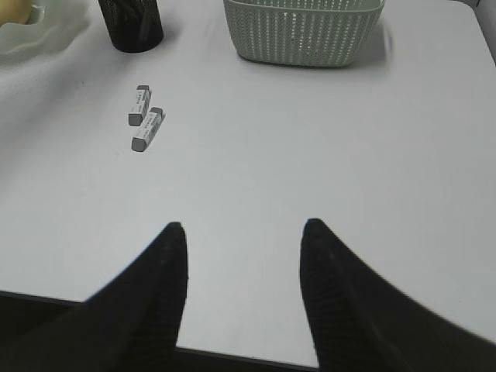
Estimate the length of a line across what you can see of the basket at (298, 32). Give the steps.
Actual span: about 17.0 cm
Edges: (230, 33), (370, 33)
Span in pixels = 370 - 230 = 140 px
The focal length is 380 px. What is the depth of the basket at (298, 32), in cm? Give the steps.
Distance = focal length * actual span / span in pixels = 380 * 17.0 / 140 = 46.1 cm
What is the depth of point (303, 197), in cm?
38.2
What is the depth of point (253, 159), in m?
0.412
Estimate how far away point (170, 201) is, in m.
0.380
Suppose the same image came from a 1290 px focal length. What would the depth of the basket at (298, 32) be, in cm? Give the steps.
Distance = focal length * actual span / span in pixels = 1290 * 17.0 / 140 = 156.6 cm
